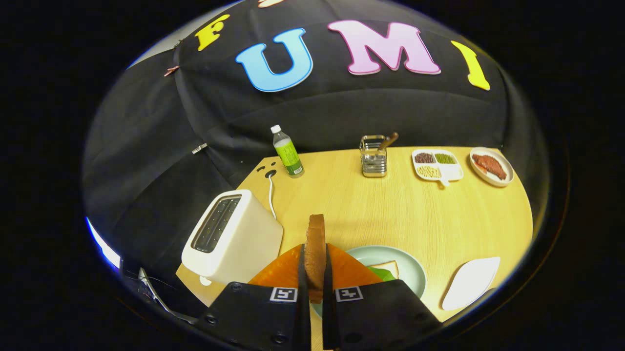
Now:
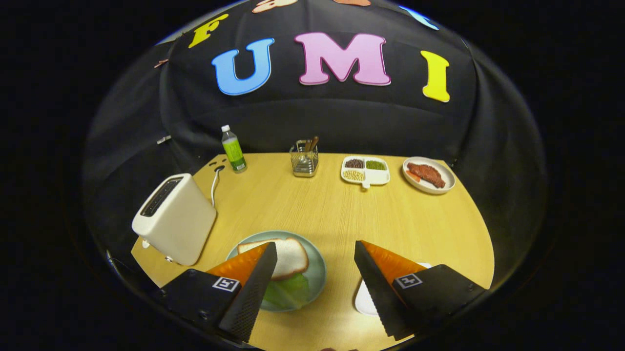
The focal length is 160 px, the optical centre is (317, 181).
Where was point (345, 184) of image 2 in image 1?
[422, 182]
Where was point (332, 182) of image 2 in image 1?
[408, 180]
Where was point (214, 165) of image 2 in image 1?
[263, 171]
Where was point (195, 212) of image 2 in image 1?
[261, 232]
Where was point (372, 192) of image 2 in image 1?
[450, 189]
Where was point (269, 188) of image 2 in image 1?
[340, 193]
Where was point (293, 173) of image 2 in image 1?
[362, 174]
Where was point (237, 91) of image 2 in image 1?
[276, 87]
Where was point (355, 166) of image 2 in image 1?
[425, 161]
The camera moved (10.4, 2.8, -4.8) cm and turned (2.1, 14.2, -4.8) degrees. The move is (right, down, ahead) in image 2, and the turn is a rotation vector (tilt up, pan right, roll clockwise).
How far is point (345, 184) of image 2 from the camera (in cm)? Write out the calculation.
In image 1: (422, 182)
Lens distortion: too large to triangulate
Depth ≈ 48.5 cm
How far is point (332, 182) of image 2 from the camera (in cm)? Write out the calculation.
In image 1: (408, 180)
Lens distortion: too large to triangulate
Depth ≈ 49.9 cm
